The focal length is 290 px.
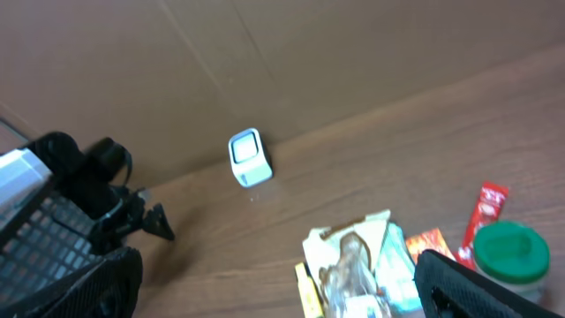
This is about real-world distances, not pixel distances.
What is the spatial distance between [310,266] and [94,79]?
0.71 metres

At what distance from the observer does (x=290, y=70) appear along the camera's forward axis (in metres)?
0.67

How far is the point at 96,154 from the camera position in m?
0.50

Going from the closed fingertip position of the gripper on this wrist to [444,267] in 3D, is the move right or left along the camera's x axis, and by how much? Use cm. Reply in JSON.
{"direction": "right", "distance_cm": 4.5}

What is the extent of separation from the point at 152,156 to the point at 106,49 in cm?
34.6

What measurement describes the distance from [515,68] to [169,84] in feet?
2.56

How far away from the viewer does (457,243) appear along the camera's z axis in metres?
0.40

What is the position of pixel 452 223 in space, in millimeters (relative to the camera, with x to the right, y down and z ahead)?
(258, 98, 427)

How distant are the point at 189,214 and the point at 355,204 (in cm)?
45.1

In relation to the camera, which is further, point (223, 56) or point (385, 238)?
point (223, 56)

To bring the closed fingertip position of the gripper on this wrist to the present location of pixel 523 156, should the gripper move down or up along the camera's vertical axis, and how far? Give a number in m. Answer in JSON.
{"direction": "up", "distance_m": 0.036}

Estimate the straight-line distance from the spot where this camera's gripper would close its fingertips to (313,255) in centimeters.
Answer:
40.3

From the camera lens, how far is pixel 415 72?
644mm

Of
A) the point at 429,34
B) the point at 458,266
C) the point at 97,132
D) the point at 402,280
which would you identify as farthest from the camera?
the point at 97,132

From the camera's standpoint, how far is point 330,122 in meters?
0.76

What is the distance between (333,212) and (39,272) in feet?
2.01

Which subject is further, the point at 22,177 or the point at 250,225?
the point at 250,225

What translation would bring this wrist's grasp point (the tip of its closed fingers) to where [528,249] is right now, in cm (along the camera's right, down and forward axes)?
(24.8, 5.7, 18.8)

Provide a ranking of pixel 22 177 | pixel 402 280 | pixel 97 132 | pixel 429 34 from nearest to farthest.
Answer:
1. pixel 402 280
2. pixel 22 177
3. pixel 429 34
4. pixel 97 132

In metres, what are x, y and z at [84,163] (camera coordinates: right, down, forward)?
(-0.325, 0.011, 0.472)

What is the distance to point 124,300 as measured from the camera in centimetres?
8.6

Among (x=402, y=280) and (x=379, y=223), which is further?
(x=379, y=223)

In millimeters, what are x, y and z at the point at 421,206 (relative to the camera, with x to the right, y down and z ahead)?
(233, 80, 470)

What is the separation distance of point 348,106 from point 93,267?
700mm

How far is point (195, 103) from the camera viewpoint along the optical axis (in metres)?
0.76

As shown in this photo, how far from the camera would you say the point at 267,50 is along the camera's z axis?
0.65 metres

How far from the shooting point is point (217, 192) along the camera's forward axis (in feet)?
2.55
